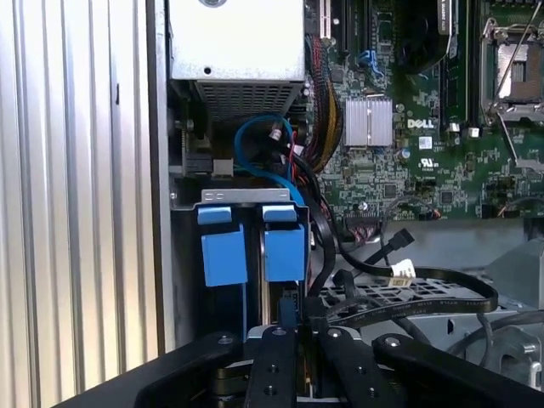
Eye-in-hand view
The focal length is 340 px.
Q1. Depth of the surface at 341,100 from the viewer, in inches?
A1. Roughly 12.1 in from the viewpoint.

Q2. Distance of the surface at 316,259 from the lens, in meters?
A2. Estimated at 0.324 m.

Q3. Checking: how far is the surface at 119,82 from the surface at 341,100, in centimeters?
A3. 20.5 cm or so.

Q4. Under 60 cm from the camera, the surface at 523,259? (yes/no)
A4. yes

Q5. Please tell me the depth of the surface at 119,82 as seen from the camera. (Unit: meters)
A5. It's 0.308 m away.

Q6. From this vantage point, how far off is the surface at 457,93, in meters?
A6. It's 0.296 m away.

